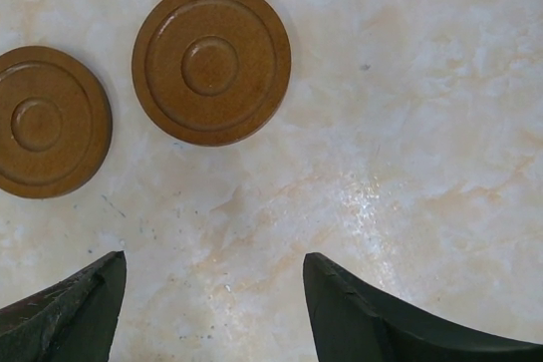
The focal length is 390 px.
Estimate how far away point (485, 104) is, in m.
0.256
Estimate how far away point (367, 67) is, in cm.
26.3
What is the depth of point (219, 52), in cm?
26.5
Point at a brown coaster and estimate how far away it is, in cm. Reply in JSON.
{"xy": [211, 61], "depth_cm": 26.7}
